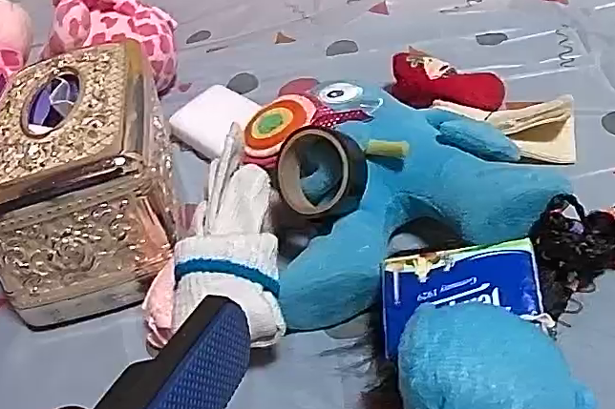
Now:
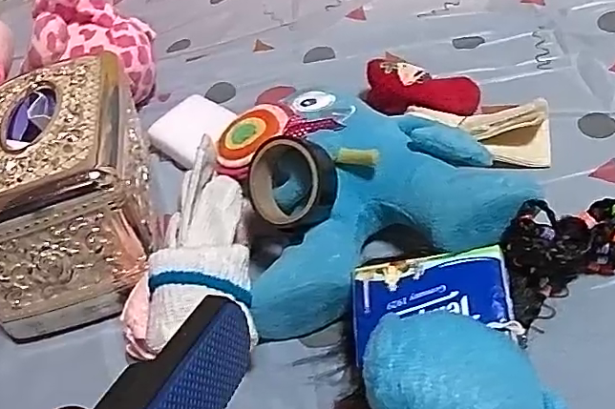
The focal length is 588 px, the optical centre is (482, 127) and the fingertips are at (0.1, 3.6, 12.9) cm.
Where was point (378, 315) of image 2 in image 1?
[411, 305]
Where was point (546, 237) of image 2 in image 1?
[575, 232]
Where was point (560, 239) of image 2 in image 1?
[589, 234]
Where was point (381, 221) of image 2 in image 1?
[409, 213]
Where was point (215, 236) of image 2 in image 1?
[243, 225]
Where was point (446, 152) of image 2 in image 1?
[475, 145]
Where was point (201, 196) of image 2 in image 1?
[229, 185]
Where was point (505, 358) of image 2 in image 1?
[538, 351]
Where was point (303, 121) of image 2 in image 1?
[331, 112]
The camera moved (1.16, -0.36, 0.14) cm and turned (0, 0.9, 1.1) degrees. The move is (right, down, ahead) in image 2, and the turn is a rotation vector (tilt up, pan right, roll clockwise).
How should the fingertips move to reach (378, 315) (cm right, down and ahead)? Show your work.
Same point in image 1: (411, 305)
Lens distortion: too large to triangulate
Estimated depth ≈ 26.1 cm
Right of the camera ≈ -4.8 cm
Down from the camera ≈ 8.7 cm
From the fingertips = (right, down, depth) - fingertips = (-4.8, 8.7, 26.1) - (0.1, 3.6, 12.9) = (-4.9, 5.1, 13.2) cm
Is that point where the fingertips would close? no
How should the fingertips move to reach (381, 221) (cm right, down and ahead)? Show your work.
Same point in image 1: (409, 213)
Lens distortion: too large to triangulate
Estimated depth ≈ 33.7 cm
Right of the camera ≈ -5.9 cm
Down from the camera ≈ 5.5 cm
From the fingertips = (right, down, depth) - fingertips = (-5.9, 5.5, 33.7) - (0.1, 3.6, 12.9) = (-6.0, 1.9, 20.8) cm
Is that point where the fingertips would close? no
